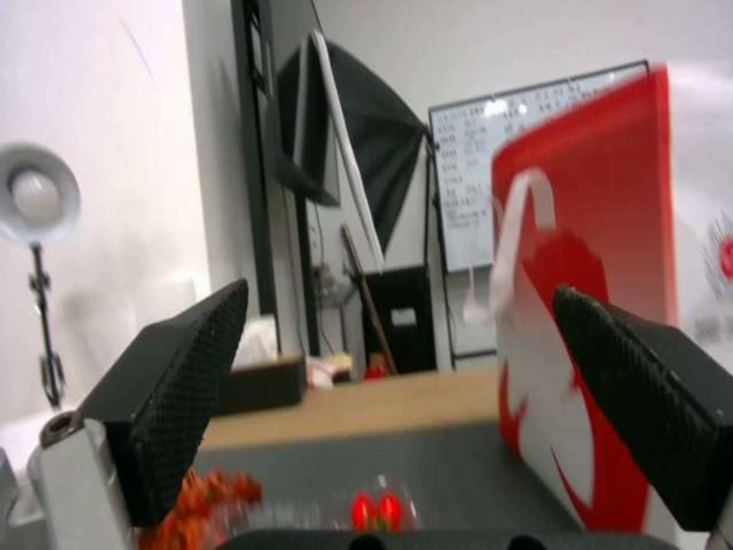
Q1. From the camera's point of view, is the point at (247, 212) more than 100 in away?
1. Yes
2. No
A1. 2

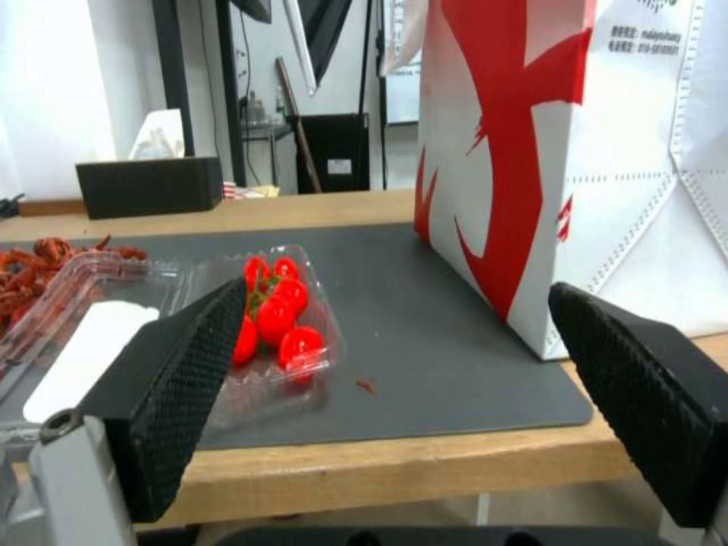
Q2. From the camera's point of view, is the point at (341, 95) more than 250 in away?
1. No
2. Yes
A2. 1

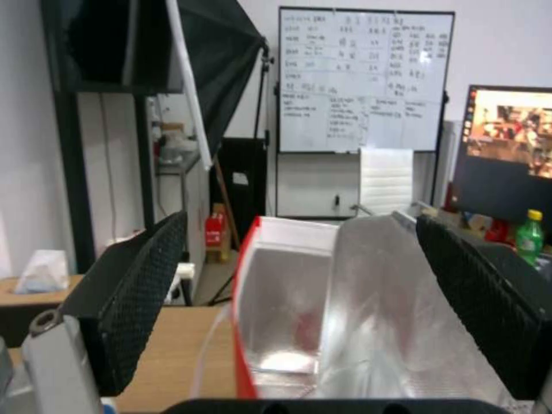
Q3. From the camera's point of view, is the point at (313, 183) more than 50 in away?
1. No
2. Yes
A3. 2

